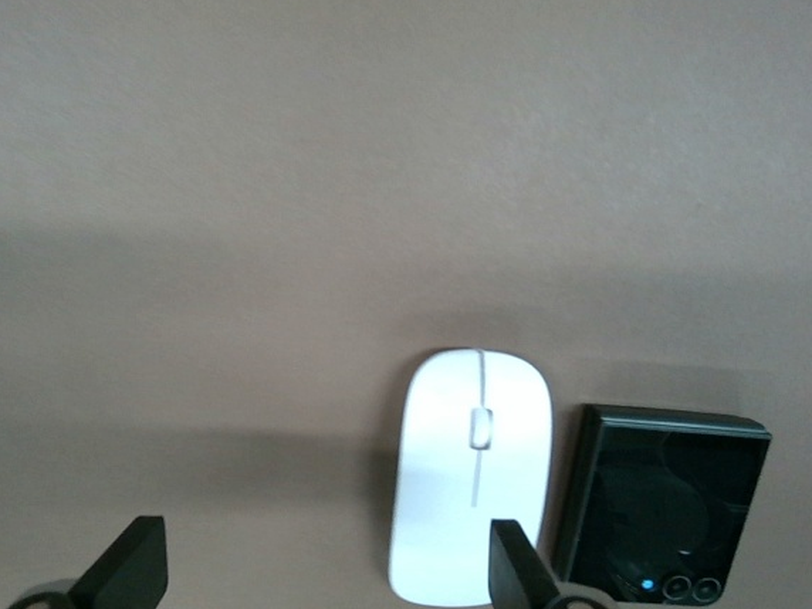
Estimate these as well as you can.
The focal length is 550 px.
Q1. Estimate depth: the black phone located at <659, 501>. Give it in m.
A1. About 0.224 meters.

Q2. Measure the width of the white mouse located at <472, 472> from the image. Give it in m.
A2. About 0.057 meters.

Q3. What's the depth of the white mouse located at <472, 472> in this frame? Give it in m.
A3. About 0.205 meters.

